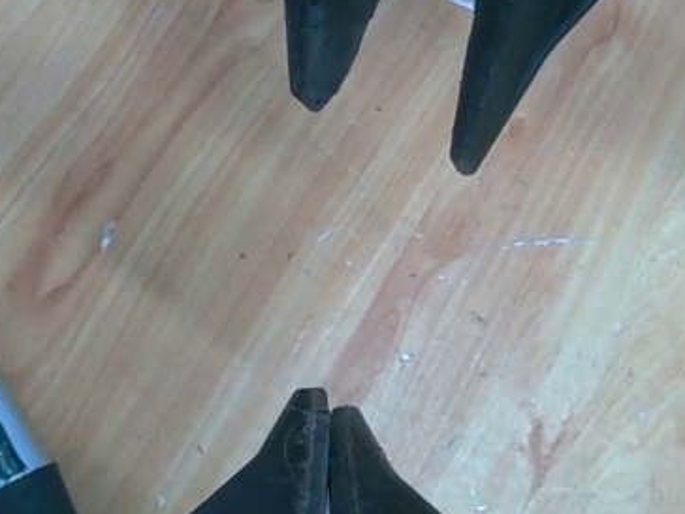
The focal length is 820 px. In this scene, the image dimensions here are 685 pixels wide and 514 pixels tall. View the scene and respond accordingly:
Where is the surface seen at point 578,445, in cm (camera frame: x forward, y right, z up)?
(25.7, 7.6, -6.0)

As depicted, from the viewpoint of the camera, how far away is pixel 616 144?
297mm

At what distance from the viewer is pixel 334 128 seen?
0.274m

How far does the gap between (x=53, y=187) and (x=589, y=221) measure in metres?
0.177

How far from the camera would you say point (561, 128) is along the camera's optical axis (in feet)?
0.964

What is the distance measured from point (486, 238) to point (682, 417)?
0.290 feet

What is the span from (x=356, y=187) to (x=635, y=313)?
10.4 centimetres

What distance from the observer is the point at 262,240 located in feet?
0.840

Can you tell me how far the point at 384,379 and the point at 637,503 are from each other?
0.091 m

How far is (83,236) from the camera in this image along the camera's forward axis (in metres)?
0.244

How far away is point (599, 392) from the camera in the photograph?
265mm

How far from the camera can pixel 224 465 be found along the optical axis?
23.2 cm

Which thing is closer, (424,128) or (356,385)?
(356,385)

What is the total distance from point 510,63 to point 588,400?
0.512ft

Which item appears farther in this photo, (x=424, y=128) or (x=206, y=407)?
(x=424, y=128)

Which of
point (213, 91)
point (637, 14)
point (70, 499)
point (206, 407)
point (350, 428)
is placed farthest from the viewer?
point (637, 14)

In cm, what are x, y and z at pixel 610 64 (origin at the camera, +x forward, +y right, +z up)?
(30.7, 9.9, 7.1)

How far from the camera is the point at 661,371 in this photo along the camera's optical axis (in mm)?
272

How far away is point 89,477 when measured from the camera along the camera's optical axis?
223mm

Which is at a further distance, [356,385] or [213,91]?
[213,91]

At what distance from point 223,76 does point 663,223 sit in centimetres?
16.1

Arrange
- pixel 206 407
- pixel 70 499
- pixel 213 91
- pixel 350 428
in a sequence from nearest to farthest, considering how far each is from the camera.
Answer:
pixel 350 428 → pixel 70 499 → pixel 206 407 → pixel 213 91

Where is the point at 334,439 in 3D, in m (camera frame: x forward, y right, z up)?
(0.118, -0.001, -0.027)
